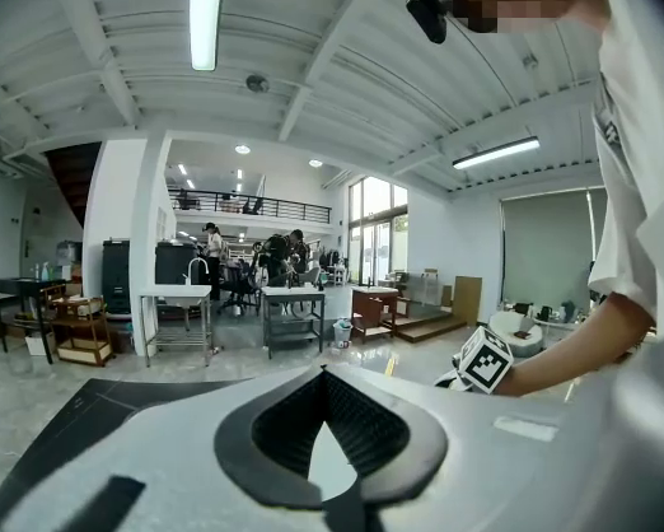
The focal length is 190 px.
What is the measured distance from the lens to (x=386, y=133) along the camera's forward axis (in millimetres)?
2326

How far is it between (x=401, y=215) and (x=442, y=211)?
105.5 centimetres

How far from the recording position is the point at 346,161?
8.976ft

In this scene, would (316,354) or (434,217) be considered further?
(434,217)

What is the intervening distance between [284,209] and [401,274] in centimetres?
347.5

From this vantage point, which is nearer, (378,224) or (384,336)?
(384,336)

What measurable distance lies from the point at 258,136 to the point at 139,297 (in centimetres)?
230.3

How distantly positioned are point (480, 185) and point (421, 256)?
2166 millimetres

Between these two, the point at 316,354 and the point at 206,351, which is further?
the point at 316,354

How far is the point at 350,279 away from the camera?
5625 millimetres

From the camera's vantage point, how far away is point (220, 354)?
6.327 feet

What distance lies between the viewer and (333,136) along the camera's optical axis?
2.484 meters

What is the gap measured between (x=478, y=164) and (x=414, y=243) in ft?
8.282

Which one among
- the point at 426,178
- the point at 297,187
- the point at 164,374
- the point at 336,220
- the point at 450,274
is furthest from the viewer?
the point at 336,220

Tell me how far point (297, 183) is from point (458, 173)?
3.774 m

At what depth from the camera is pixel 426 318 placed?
3.333m

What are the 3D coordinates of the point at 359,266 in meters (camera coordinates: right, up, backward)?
(0.778, -0.015, -5.432)

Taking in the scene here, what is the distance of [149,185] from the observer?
4.997 feet

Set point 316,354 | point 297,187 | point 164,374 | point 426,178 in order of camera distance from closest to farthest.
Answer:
point 164,374 → point 316,354 → point 426,178 → point 297,187

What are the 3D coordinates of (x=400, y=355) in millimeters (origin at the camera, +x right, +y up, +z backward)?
(903, -1164, -2311)

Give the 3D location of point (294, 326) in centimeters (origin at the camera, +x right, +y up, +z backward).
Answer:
(-51.3, -83.6, -253.9)

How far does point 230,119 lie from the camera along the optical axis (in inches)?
76.16

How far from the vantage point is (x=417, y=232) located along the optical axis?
482.0cm
